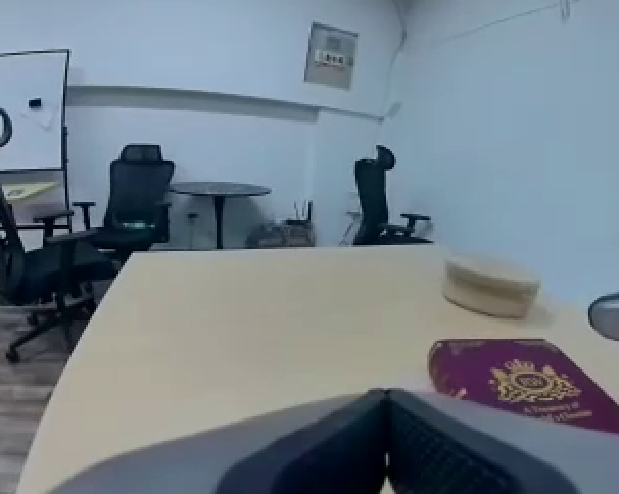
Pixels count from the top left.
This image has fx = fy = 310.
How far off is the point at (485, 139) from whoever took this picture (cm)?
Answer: 175 cm
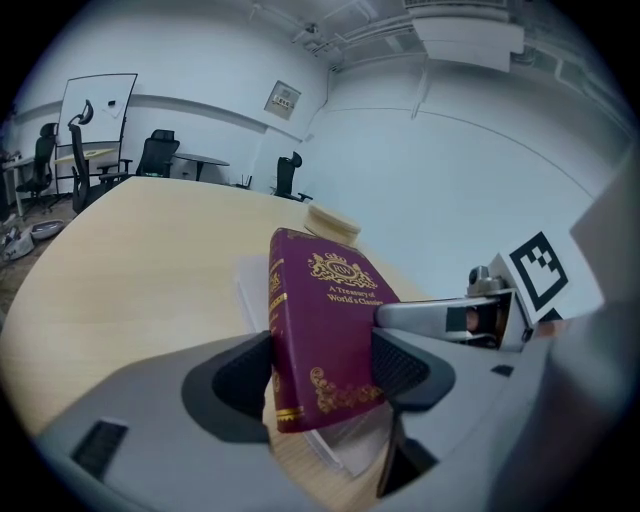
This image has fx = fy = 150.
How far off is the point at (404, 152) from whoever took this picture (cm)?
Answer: 126 cm
